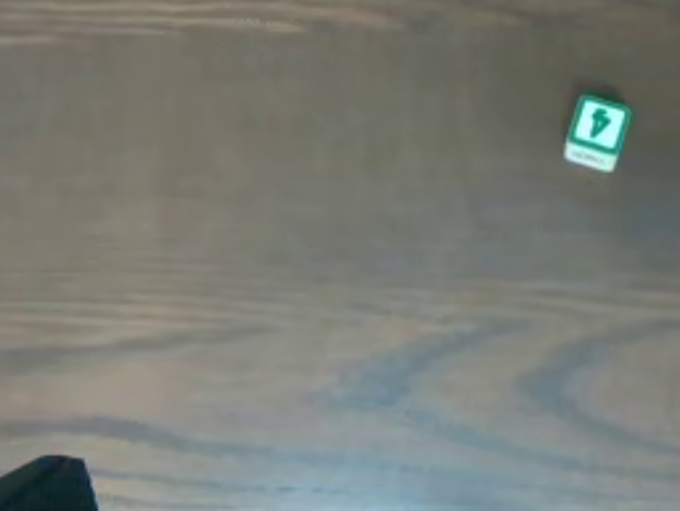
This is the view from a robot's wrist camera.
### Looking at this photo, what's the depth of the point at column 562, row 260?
~471 mm

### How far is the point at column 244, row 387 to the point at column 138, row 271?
~94 mm

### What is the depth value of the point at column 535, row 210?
~480 mm

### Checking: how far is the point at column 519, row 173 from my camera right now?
~486 mm

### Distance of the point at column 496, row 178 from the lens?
~489 mm

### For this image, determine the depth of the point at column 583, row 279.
~467 mm

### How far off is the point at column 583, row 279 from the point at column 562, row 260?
~16 mm

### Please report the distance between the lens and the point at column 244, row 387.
~496 mm

